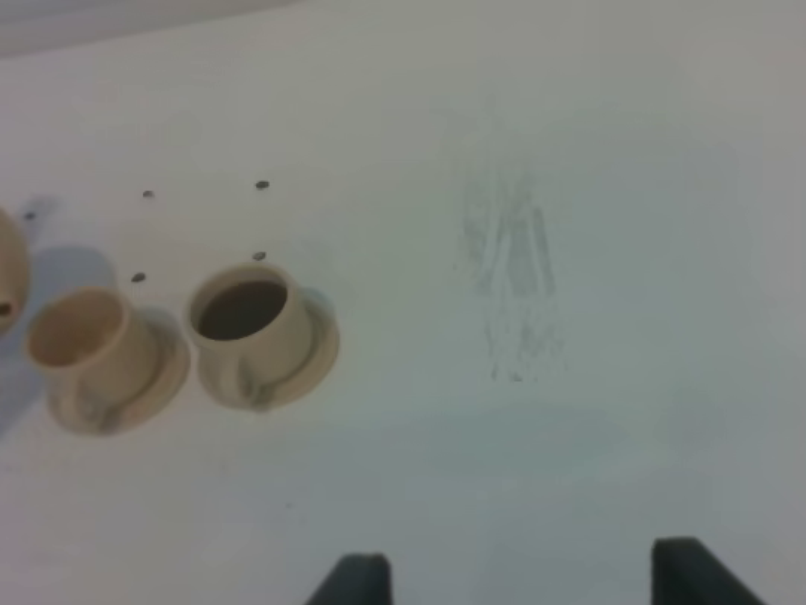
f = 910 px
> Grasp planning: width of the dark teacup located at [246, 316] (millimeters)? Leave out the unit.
59
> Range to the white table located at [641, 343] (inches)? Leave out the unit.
17.8
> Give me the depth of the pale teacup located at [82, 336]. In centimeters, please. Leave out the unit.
47.2
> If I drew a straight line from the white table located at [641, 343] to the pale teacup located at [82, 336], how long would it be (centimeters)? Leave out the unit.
28.6
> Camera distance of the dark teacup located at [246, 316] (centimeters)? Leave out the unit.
46.7
